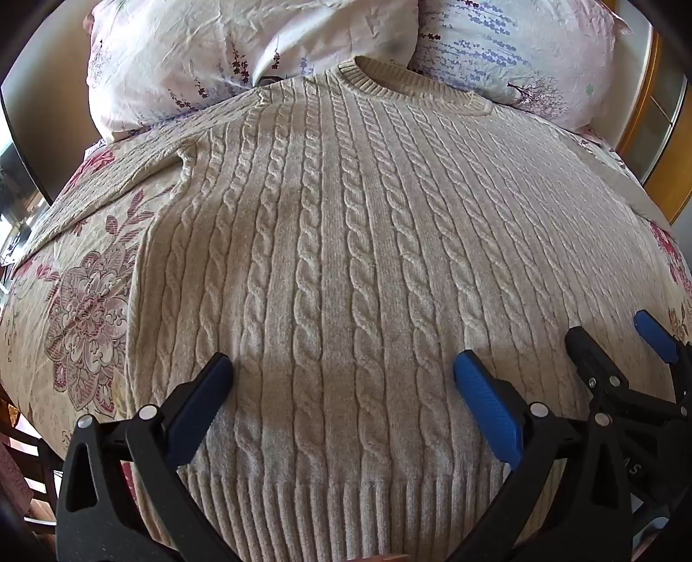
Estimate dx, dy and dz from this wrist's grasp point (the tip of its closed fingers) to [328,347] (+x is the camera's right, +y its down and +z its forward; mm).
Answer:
(-6, -7, -21)

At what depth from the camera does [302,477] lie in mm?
81

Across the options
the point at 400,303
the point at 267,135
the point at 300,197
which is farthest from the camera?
the point at 267,135

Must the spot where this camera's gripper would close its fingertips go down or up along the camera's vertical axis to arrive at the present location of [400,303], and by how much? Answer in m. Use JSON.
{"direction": "up", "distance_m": 0.025}

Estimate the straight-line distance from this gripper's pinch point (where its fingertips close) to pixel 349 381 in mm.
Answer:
29

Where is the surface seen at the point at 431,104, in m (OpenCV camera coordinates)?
(0.109, -0.221, 0.264)

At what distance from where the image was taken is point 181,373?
0.327 ft

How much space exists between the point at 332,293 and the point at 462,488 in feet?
0.348

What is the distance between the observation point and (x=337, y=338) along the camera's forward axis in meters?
0.112

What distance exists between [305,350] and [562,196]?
0.840 ft

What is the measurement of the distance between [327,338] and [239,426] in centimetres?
5.4

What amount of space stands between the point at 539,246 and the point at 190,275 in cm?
21.4

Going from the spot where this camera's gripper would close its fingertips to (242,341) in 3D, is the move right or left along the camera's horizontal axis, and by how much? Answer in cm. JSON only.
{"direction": "left", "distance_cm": 4.5}

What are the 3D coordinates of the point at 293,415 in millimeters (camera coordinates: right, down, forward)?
(-20, 53, 95)

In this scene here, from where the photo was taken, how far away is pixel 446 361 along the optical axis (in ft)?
0.349

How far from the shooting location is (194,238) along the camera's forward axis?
0.431 feet

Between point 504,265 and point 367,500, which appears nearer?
point 367,500

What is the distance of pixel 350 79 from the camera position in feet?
0.847

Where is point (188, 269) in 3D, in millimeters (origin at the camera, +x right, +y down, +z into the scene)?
(-83, -7, 125)

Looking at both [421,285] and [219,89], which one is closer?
[421,285]

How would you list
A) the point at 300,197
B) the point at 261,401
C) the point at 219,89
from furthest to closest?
the point at 219,89 → the point at 300,197 → the point at 261,401

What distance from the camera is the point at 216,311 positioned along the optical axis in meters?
0.118

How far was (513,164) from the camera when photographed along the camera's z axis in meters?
0.196

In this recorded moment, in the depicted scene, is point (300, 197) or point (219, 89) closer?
point (300, 197)

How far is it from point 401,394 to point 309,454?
4.4cm

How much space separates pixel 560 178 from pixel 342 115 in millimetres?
240

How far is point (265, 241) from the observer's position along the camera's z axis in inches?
5.50
